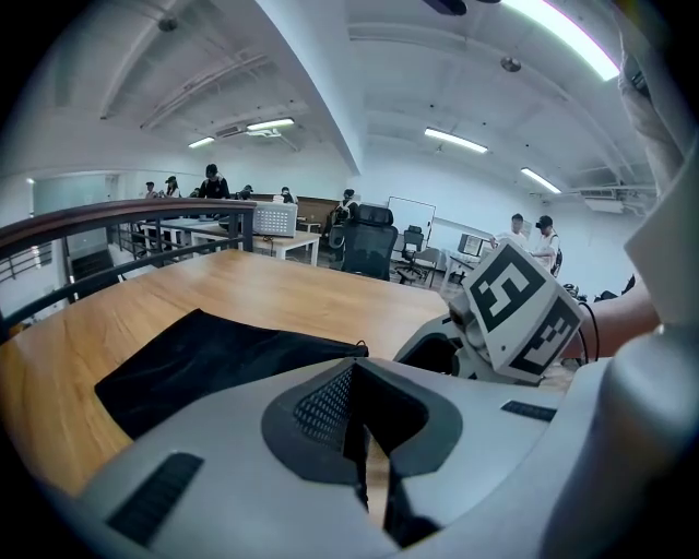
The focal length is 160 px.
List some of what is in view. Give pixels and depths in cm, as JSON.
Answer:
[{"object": "bag", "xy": [208, 366], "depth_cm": 16.6}]

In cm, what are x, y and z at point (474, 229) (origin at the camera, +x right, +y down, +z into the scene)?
(330.8, -128.4, 371.9)

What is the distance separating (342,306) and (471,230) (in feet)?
15.821

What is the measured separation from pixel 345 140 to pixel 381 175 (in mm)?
1955

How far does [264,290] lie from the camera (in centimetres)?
42.0

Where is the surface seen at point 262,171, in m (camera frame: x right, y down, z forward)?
(-2.604, -3.137, 4.052)

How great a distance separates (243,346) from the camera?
0.707 feet

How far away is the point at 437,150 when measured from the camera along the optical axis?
115.56 inches

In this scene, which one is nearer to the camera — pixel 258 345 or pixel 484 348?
pixel 484 348

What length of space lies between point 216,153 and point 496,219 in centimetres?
899.3

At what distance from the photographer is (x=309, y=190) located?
13.522 feet

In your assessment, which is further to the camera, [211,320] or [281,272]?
[281,272]

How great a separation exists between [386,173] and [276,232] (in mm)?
3620

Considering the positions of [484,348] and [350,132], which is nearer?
[484,348]

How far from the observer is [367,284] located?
606 mm

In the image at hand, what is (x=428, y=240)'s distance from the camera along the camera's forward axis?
13.005ft

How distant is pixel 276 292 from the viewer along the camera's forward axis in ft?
1.410

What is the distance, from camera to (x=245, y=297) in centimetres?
37.0
